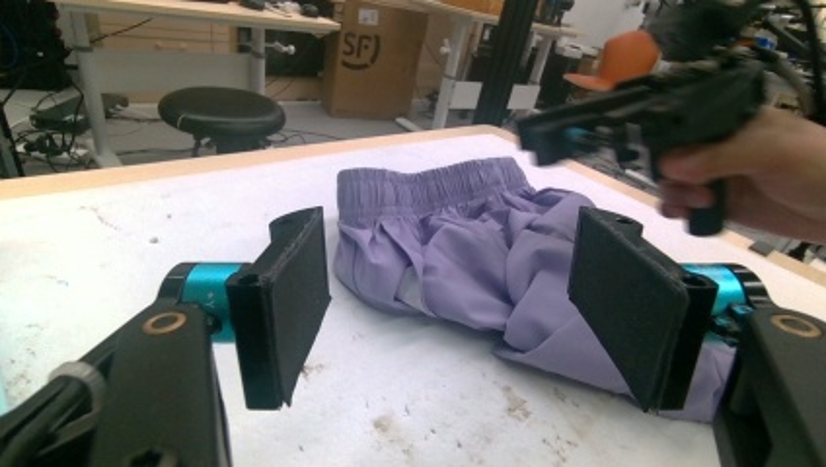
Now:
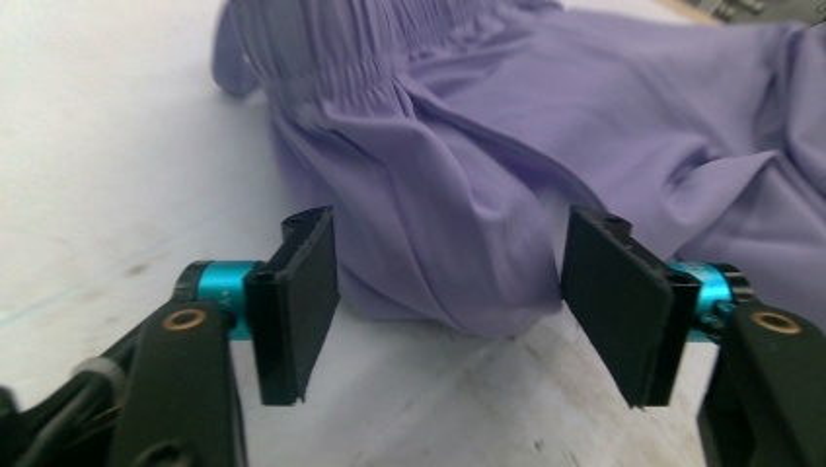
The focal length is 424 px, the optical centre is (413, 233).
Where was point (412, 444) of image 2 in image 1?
[483, 358]
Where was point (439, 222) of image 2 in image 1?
[490, 273]
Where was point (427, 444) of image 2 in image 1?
[490, 359]
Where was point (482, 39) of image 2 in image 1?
[501, 209]
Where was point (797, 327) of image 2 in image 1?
on the gripper
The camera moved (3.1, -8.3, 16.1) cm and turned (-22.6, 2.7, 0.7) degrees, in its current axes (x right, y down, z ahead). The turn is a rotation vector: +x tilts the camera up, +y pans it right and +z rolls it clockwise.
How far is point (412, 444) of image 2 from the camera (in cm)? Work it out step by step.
In image 1: (483, 358)
Lens distortion: small
With the camera's turn undone = (483, 358) rotated by (22.6, -2.7, -0.7) degrees = (461, 186)
Shift in y = 186 - 444 = -258 px
Pixels from centre = 186 - 233 = -47 px
Depth = (focal length · move down - pixels from centre · move ahead) / shift = (424 · (-8.3) - (-47) · 16.1) / (-258) = (-3519.2 - (-756.7)) / (-258) = -2762.5 / (-258) = 10.7 cm
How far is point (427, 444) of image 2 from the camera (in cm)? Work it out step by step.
In image 1: (490, 359)
Lens distortion: small
With the camera's turn undone = (490, 359) rotated by (22.6, -2.7, -0.7) degrees = (467, 187)
Shift in y = 187 - 444 = -257 px
Pixels from centre = 187 - 233 = -46 px
Depth = (focal length · move down - pixels from centre · move ahead) / shift = (424 · (-8.3) - (-46) · 16.1) / (-257) = (-3519.2 - (-740.6)) / (-257) = -2778.6 / (-257) = 10.8 cm
